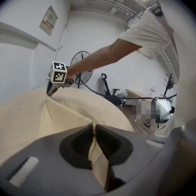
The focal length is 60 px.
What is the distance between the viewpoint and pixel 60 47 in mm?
1033

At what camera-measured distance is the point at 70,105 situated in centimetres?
34.0

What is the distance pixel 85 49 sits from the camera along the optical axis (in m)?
1.23

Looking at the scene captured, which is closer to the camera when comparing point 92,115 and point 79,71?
point 79,71

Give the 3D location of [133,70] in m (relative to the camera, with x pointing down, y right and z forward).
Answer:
(-0.959, 1.273, 1.791)

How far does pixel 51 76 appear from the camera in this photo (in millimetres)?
197

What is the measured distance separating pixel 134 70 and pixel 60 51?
2.42 meters

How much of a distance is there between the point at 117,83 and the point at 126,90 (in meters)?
0.47

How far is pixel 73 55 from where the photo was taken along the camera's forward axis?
4.044ft

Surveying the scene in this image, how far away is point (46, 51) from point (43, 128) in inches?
58.88

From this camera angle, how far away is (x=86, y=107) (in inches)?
15.63

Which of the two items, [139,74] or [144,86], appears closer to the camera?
[139,74]

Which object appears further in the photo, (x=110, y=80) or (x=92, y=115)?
(x=110, y=80)

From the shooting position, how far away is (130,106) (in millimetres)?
2553

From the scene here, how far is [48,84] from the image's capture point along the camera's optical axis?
10.51 inches

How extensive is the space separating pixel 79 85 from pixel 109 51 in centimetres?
128.0

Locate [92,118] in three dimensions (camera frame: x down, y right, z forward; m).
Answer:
(0.114, -0.027, 0.304)
